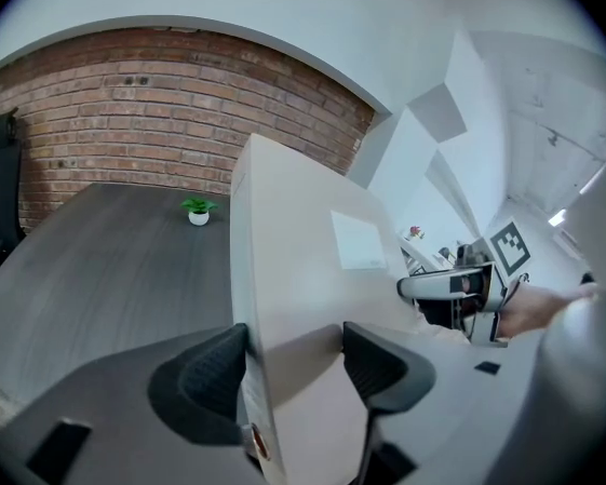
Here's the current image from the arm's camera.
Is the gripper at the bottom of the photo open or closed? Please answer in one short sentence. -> The gripper is open, with its two black jaws apart.
Tell me the distance from the viewpoint to the point at (157, 188). Report lengths in inches. Return JSON. -> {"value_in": 21.1}
How far does the spot at (303, 290) lie from the point of view of this shot? Report lengths in inches. Return JSON. -> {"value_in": 3.7}
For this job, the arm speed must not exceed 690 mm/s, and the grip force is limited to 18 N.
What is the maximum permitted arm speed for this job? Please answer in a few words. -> 690 mm/s
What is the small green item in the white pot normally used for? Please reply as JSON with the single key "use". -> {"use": "decoration"}
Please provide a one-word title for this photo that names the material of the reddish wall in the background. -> Brick
